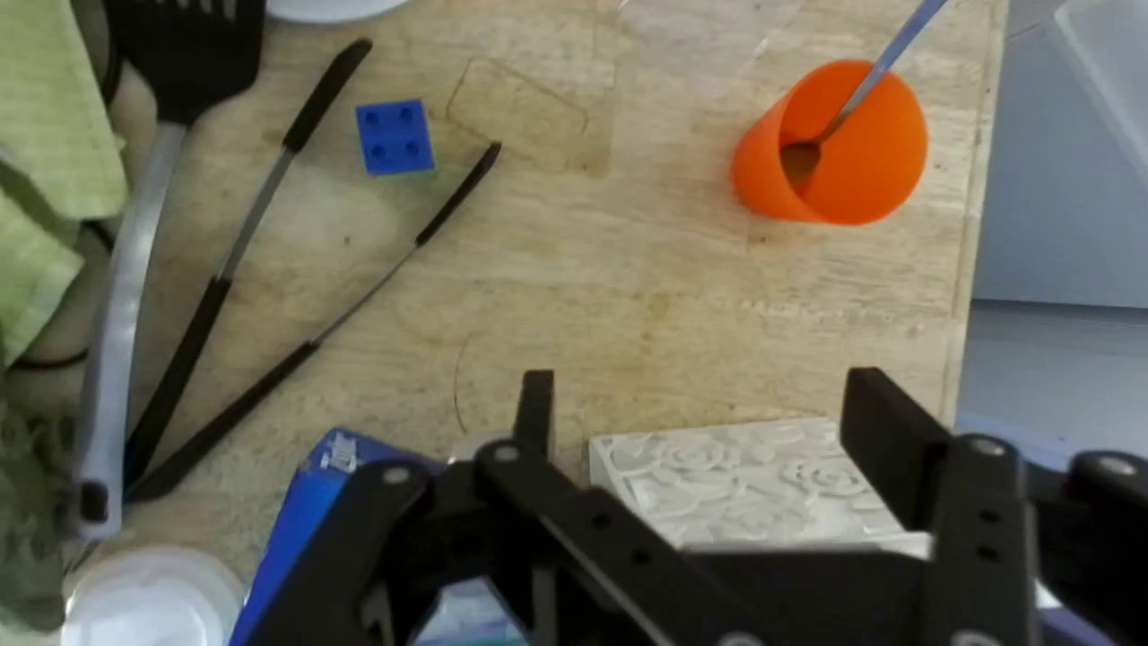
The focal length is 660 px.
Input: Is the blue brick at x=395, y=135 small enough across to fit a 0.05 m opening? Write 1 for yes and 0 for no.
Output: 1
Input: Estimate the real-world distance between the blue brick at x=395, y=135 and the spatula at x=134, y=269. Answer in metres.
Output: 0.143
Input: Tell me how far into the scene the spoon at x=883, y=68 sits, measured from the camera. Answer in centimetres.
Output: 29.5
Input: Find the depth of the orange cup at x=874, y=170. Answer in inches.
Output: 13.2
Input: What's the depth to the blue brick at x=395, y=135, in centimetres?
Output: 31.5
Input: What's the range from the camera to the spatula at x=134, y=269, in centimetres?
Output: 32.0
